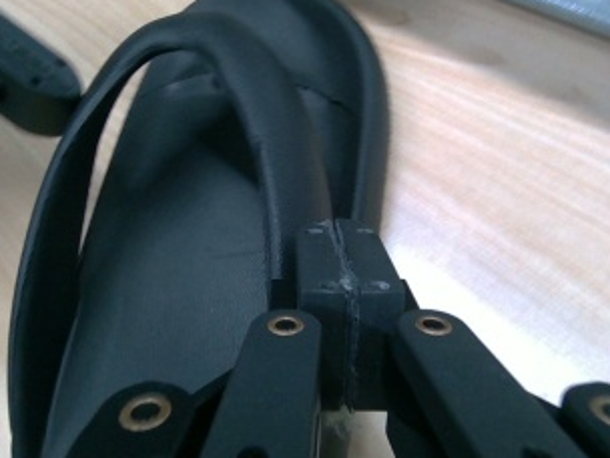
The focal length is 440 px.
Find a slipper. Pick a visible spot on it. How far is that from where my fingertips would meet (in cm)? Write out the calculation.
Where the fingertips would meet: pixel (332, 258), depth ~ 11.2 cm
Slipper: pixel (237, 63), depth ~ 11.7 cm
Ahead = object depth - fingertip depth = 11.7 - 11.2 = 0.5 cm
Right of the fingertips ~ -2.5 cm
Down from the fingertips ~ -5.2 cm
Straight-line distance = sqrt(ahead**2 + right**2 + down**2) = sqrt(0.5**2 + (-2.5)**2 + (-5.2)**2) = 5.8 cm
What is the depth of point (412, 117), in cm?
18.3
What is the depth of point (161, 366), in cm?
13.0
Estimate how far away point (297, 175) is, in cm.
10.3
